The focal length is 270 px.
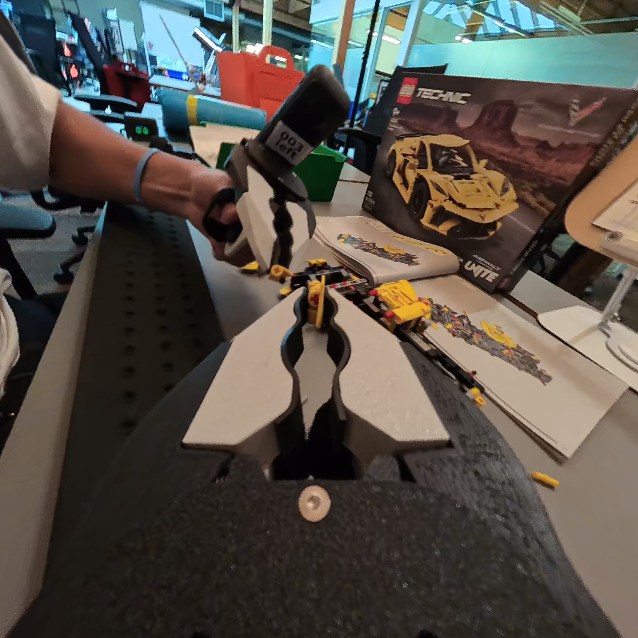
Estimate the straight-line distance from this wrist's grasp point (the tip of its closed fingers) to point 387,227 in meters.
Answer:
0.508

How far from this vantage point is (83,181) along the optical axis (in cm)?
30.6

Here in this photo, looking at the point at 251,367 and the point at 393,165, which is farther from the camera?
the point at 393,165

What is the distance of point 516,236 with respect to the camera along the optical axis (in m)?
0.397

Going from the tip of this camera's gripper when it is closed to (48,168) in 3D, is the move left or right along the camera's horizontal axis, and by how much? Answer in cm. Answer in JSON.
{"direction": "left", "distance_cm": 29.4}

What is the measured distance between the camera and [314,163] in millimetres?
583

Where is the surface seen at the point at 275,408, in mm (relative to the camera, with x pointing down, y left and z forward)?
(24, 12, 72)

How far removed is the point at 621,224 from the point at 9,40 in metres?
1.405

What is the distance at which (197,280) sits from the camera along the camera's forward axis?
0.957ft

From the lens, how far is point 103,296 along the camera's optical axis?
23.7 centimetres

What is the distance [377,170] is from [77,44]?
5572mm

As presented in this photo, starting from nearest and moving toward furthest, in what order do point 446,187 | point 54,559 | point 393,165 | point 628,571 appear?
1. point 54,559
2. point 628,571
3. point 446,187
4. point 393,165

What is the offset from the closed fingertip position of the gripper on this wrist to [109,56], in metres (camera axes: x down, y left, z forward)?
(-2.595, 2.081, 2.511)

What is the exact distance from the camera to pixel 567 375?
31.2cm

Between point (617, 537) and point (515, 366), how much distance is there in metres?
0.157

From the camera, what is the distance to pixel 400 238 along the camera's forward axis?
0.548m

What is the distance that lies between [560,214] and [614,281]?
342.9 centimetres

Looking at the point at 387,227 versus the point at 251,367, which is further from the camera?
the point at 387,227

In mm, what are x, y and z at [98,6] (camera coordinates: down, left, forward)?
(-4807, 3388, 4113)

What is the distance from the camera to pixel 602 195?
0.331m

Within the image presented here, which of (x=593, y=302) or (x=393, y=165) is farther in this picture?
(x=593, y=302)

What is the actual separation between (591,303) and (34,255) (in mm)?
3739

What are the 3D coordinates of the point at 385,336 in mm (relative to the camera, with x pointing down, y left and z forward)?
(6, -24, 99)

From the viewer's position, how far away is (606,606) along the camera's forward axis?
156 mm

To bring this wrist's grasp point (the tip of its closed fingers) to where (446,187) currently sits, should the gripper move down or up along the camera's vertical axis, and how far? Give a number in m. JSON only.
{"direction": "up", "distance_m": 0.220}

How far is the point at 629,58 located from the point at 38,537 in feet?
15.576

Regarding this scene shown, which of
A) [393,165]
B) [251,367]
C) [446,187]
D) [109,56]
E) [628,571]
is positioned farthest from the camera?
[109,56]
